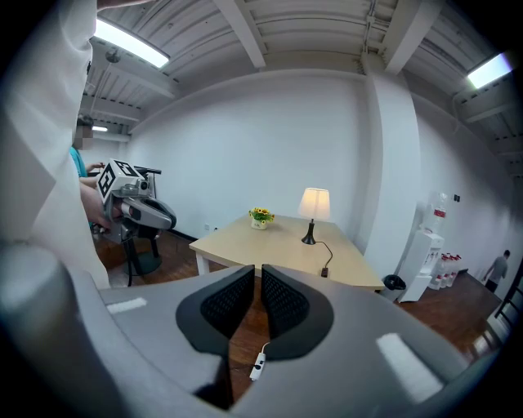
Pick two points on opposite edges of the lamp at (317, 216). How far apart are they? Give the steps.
Actual size ≈ 15.9 cm
Edge pixels: (301, 216), (328, 216)
Size in the image = 328 - 301 = 27 px
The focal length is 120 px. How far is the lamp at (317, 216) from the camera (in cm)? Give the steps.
Distance from the camera = focal length · actual size / size in the image = 120 · 15.9 / 27 = 70.7 cm
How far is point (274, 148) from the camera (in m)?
1.342
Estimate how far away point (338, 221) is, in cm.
127.4
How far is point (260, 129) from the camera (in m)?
1.346
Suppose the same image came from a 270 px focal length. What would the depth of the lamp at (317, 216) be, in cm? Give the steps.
Distance from the camera = focal length · actual size / size in the image = 270 · 15.9 / 27 = 159.0 cm
